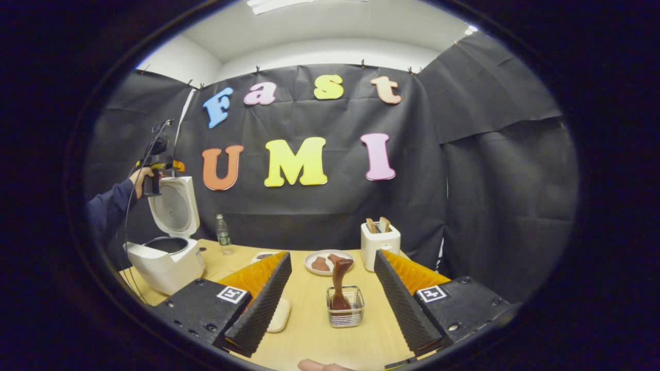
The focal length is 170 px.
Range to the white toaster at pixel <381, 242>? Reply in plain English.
The range from the camera to the white toaster at pixel <381, 242> is 20.0 inches.

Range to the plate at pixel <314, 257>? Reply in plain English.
The range from the camera to the plate at pixel <314, 257> is 25.9 inches.

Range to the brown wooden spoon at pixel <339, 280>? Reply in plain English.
The range from the camera to the brown wooden spoon at pixel <339, 280> is 10.5 inches.

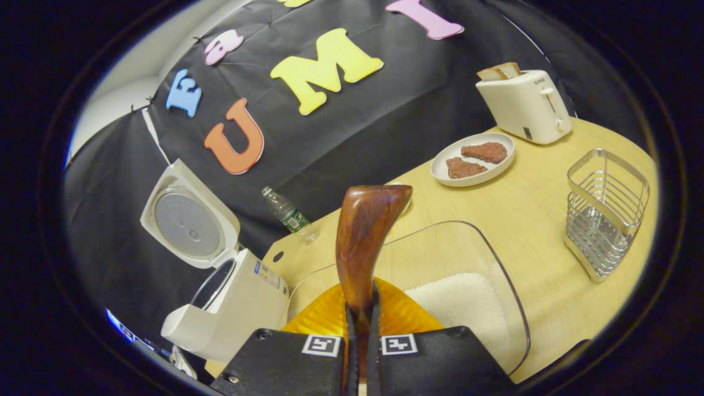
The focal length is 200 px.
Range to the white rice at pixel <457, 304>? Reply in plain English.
The range from the camera to the white rice at pixel <457, 304> is 6.3 inches.

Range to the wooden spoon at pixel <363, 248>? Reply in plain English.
The range from the camera to the wooden spoon at pixel <363, 248> is 3.4 inches.

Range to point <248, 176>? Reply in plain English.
The range from the camera to point <248, 176> is 30.1 inches.

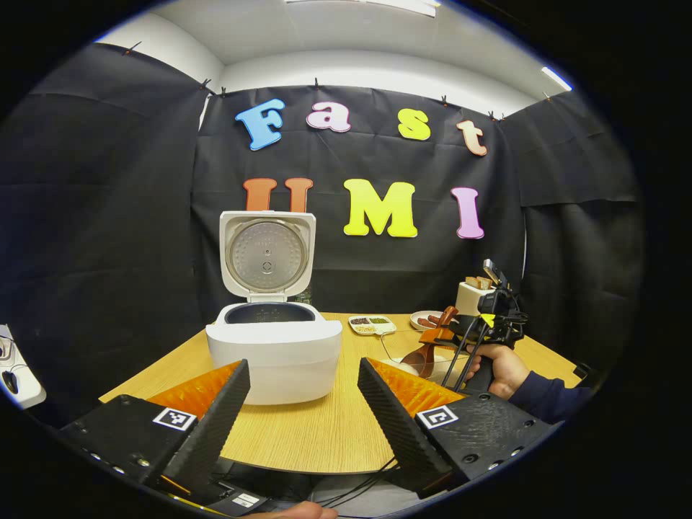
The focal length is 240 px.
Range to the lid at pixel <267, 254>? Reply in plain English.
The range from the camera to the lid at pixel <267, 254> is 20.2 inches.

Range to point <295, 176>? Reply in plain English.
The range from the camera to point <295, 176> is 36.1 inches.

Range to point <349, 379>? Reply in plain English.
The range from the camera to point <349, 379> is 16.5 inches.

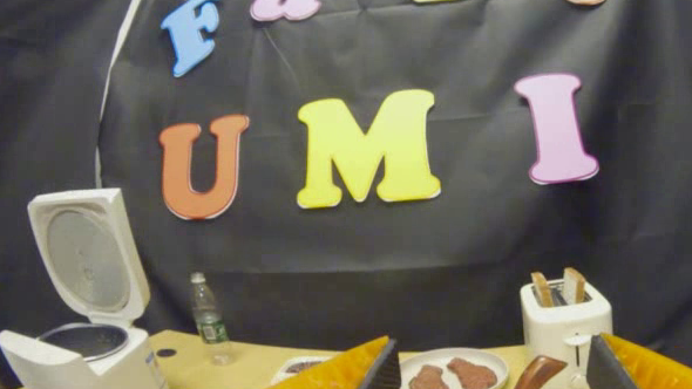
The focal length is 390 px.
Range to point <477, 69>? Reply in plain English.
The range from the camera to point <477, 69> is 34.6 inches.

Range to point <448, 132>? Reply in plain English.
The range from the camera to point <448, 132> is 34.7 inches.

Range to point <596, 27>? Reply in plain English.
The range from the camera to point <596, 27> is 29.8 inches.

